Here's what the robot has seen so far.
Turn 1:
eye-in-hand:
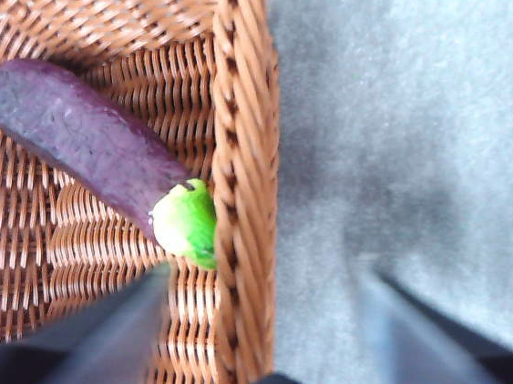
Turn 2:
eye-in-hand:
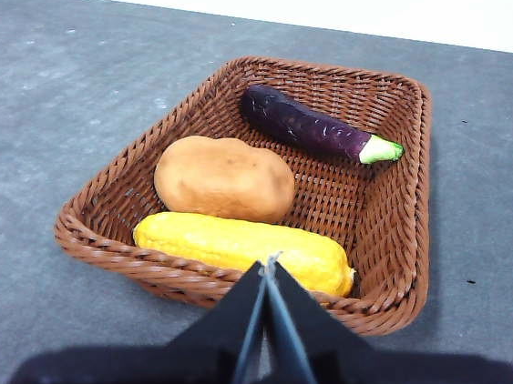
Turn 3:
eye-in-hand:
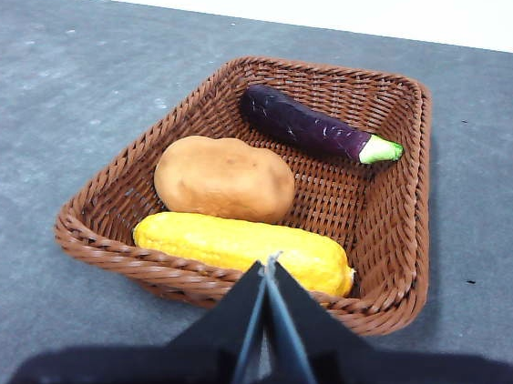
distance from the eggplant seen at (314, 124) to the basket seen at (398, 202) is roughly 11.3 centimeters
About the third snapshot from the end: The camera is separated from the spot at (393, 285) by 11.3 centimeters.
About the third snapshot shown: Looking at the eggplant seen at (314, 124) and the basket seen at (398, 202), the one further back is the eggplant.
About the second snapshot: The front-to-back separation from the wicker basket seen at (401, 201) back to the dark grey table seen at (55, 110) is 20.0 centimeters.
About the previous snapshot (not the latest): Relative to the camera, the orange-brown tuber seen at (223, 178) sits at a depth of 24.6 centimeters.
